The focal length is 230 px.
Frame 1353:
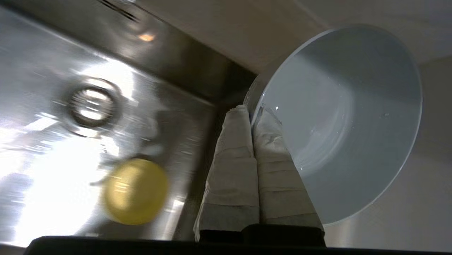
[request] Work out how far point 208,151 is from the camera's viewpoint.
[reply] Somewhere near 52.6 centimeters.
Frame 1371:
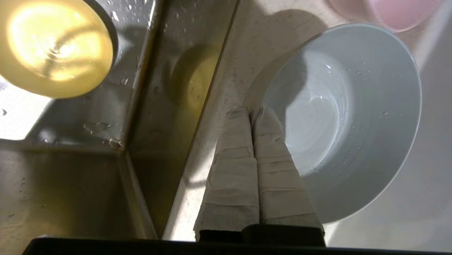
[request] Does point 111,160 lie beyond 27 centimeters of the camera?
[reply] yes
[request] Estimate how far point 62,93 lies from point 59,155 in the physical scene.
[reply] They're about 9.5 centimeters apart.
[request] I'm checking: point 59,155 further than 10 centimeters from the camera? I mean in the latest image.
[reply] yes
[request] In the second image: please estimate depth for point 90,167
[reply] The depth is 33.6 centimeters.
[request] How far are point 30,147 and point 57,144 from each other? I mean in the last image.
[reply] roughly 3.1 centimeters
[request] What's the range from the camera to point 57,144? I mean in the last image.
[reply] 33.5 centimeters, roughly.
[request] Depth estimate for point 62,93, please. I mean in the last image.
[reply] About 29.8 centimeters from the camera.
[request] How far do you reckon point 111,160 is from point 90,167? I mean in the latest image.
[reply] I'd say 3.2 centimeters.
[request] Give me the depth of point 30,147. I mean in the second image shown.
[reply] Close to 32.1 centimeters.
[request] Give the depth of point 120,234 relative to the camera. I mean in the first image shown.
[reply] Depth: 45.0 centimeters.
